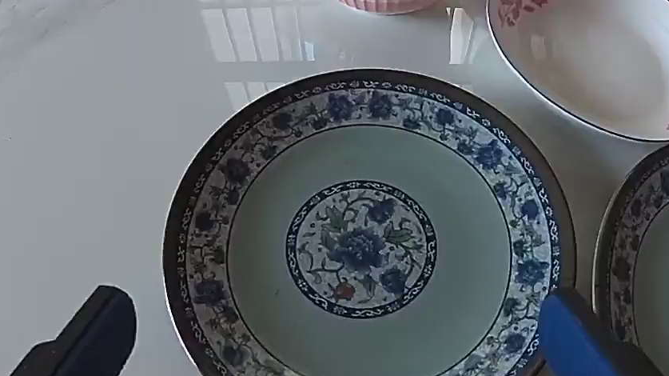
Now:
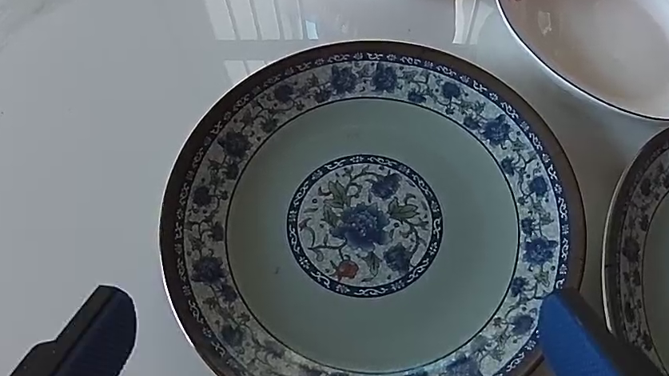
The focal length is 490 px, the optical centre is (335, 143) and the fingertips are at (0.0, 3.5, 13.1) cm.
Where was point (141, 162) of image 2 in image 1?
[143, 184]
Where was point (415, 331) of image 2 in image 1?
[410, 350]
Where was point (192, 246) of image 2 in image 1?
[194, 269]
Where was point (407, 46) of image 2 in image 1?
[402, 73]
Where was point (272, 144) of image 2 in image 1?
[272, 170]
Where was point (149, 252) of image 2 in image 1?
[153, 272]
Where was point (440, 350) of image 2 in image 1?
[435, 368]
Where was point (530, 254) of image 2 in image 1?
[522, 275]
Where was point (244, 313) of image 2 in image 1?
[245, 333]
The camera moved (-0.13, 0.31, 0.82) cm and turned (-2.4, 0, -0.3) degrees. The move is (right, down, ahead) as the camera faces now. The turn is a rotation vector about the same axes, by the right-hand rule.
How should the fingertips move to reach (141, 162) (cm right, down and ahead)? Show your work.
In image 1: (143, 184)
Lens distortion: small
Without the rotation = (143, 184) rotated by (2.4, 0, 0.3) degrees = (143, 162)
Disparity in x = 143 - 141 = 2 px, too small to triangulate
Depth by eye ~ 26.1 cm
Right of the camera ~ -10.9 cm
Down from the camera ~ 1.1 cm
Offset = (right, down, depth) - fingertips = (-10.9, 1.1, 26.1) - (0.0, 3.5, 13.1) = (-10.9, -2.4, 13.0) cm
Between the fingers? no
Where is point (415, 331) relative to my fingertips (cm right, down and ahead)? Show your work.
In image 1: (410, 350)
Lens distortion: too large to triangulate
Depth by eye ~ 20.3 cm
Right of the camera ~ 3.5 cm
Down from the camera ~ 8.3 cm
Offset = (right, down, depth) - fingertips = (3.5, 8.3, 20.3) - (0.0, 3.5, 13.1) = (3.5, 4.8, 7.2) cm
Between the fingers? no
